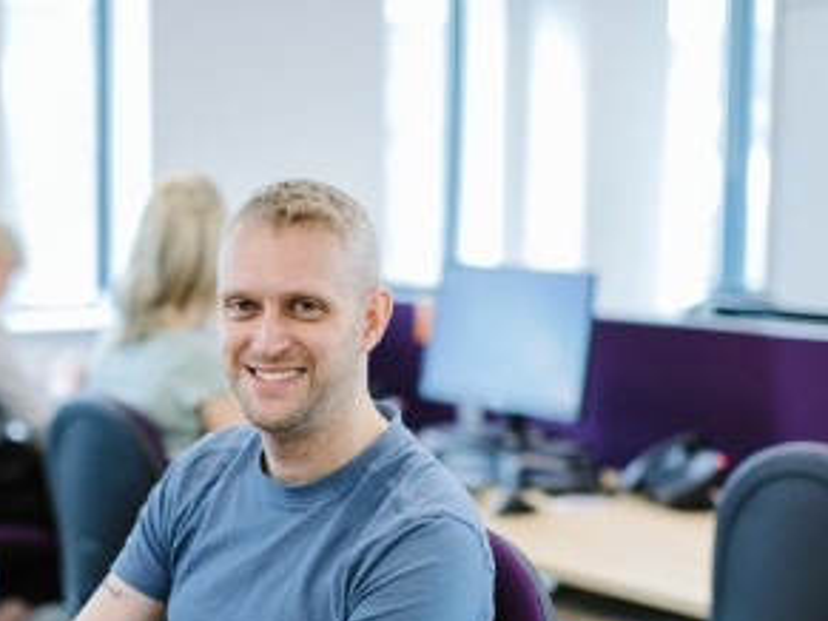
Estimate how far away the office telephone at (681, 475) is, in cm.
329.3
